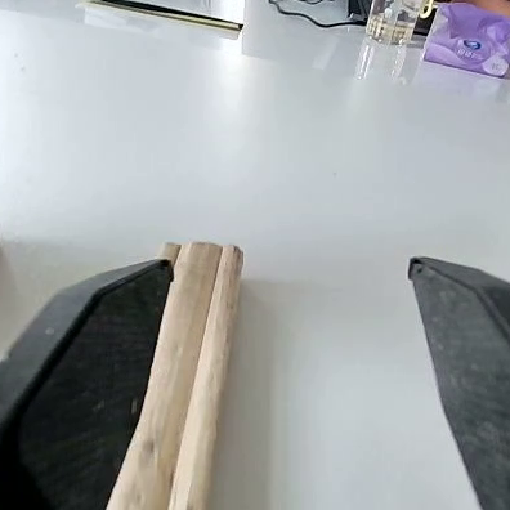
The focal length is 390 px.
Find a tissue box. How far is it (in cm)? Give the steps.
Position in the image: (470, 37)
Edges: (465, 68), (480, 10)
Span in the image = sqrt((480 - 465)**2 + (68 - 10)**2) = 60 px
Physical span ~ 8.5 cm
Depth = focal length * physical span / span in the image = 390 * 8.5 / 60 = 55.2 cm
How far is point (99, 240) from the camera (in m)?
0.18
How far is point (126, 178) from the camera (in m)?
0.23
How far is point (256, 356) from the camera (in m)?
0.15
